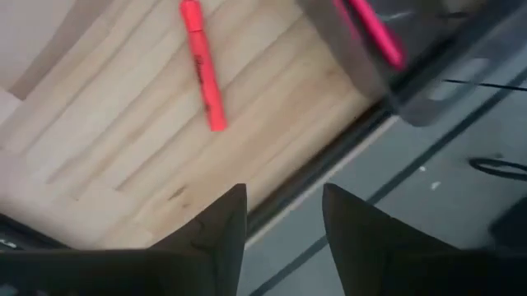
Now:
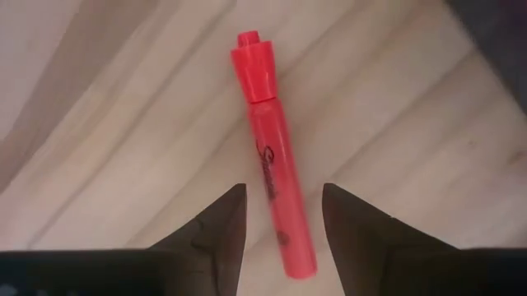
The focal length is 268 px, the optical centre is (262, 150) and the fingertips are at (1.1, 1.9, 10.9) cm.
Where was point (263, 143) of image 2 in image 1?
[197, 54]
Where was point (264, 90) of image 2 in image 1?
[196, 26]
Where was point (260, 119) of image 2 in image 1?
[195, 41]
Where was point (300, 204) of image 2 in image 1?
[217, 91]
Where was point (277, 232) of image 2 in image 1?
[205, 104]
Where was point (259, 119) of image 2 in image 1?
[194, 41]
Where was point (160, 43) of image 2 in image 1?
out of view
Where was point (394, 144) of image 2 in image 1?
[267, 61]
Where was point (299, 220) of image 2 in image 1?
[216, 97]
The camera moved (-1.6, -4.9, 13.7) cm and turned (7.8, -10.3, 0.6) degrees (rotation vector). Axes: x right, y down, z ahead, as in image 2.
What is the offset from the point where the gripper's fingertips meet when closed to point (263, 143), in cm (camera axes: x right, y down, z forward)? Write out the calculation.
In image 1: (197, 54)
Lens distortion: small
Without the rotation = (197, 54) rotated by (-7.8, 10.3, -0.6) degrees = (247, 96)
Shift in y = 96 - 143 = -47 px
Pixels from centre = 96 - 150 = -54 px
Depth = (focal length · move down - pixels from centre · move ahead) / shift = (268 · (-4.9) - (-54) · 13.7) / (-47) = (-1313.2 - (-739.8)) / (-47) = -573.4 / (-47) = 12.2 cm
Right of the camera = (x - centre x) · depth / focal length = (263 - 262) · 12.2 / 268 = 0.0 cm
Down from the camera = (y - centre y) · depth / focal length = (143 - 150) · 12.2 / 268 = -0.3 cm
From the fingertips = (right, down, depth) - fingertips = (0.0, -0.3, 12.2) - (1.1, 1.9, 10.9) = (-1.1, -2.2, 1.3) cm
Between the fingers? no
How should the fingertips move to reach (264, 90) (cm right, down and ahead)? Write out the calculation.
In image 1: (196, 26)
Lens distortion: small
Without the rotation = (196, 26) rotated by (-7.8, 10.3, -0.6) degrees = (247, 71)
Shift in y = 71 - 90 = -19 px
Pixels from centre = 71 - 150 = -79 px
Depth = (focal length · move down - pixels from centre · move ahead) / shift = (268 · (-4.9) - (-79) · 13.7) / (-19) = (-1313.2 - (-1082.3)) / (-19) = -230.9 / (-19) = 12.2 cm
Right of the camera = (x - centre x) · depth / focal length = (264 - 262) · 12.2 / 268 = 0.1 cm
Down from the camera = (y - centre y) · depth / focal length = (90 - 150) · 12.2 / 268 = -2.7 cm
From the fingertips = (right, down, depth) - fingertips = (0.1, -2.7, 12.2) - (1.1, 1.9, 10.9) = (-1.0, -4.6, 1.3) cm
Between the fingers? no
